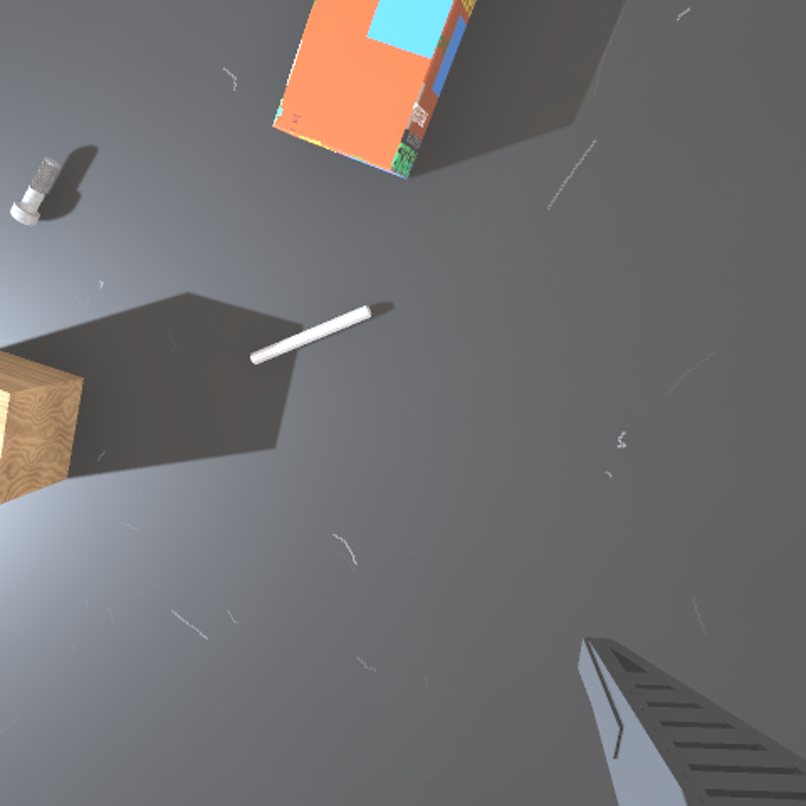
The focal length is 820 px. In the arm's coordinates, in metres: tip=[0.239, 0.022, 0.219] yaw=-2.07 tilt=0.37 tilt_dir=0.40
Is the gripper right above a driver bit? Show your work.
Driver bit: pixel (311, 334)
Going straight down, the gripper lands at: (466, 427)
Offset right in the image ≈ -0.067 m
Offset up in the image ≈ 0.035 m
Image right, in the arm's axes = (cos(yaw), sin(yaw)) = (cos(-2.07), sin(-2.07)) = (-0.479, -0.878)
Image up, in the arm's axes = (-sin(yaw), cos(yaw)) = (0.878, -0.479)
Move = offset right × image right + offset up × image up = -0.067 × (-0.479, -0.878) + 0.035 × (0.878, -0.479) = (0.063, 0.042) m
Goal = tip + move = (0.239, 0.022) + (0.063, 0.042) = (0.302, 0.064) m
Distance to move = √(0.063² + 0.042²) = 0.076 m
Lined up (within 0.02 m)? 0.076 ≥ 0.02, so no
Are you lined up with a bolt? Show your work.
Bolt: pixel (36, 193)
Going straight down, the gripper lands at: (466, 427)
Offset right in the image ≈ -0.202 m
Offset up in the image ≈ 0.094 m
Image right, in the arm's axes = (cos(yaw), sin(yaw)) = (cos(-2.07), sin(-2.07)) = (-0.479, -0.878)
Image up, in the arm's axes = (-sin(yaw), cos(yaw)) = (0.878, -0.479)
Move = offset right × image right + offset up × image up = -0.202 × (-0.479, -0.878) + 0.094 × (0.878, -0.479) = (0.179, 0.132) m
Goal = tip + move = (0.239, 0.022) + (0.179, 0.132) = (0.418, 0.154) m
Distance to move = √(0.179² + 0.132²) = 0.222 m
Lined up (within 0.02 m)? 0.222 ≥ 0.02, so no
